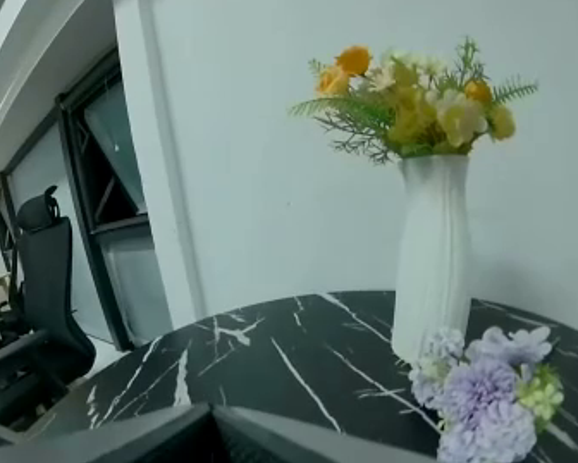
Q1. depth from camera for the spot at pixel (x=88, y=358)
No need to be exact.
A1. 76 centimetres.

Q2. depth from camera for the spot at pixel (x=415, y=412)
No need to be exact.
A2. 22 centimetres.

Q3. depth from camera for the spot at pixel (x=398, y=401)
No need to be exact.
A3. 24 centimetres.

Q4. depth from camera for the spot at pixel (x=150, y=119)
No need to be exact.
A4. 63 centimetres.

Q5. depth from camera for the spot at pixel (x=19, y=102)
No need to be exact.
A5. 95 centimetres.

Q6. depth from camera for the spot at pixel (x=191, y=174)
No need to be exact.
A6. 67 centimetres.

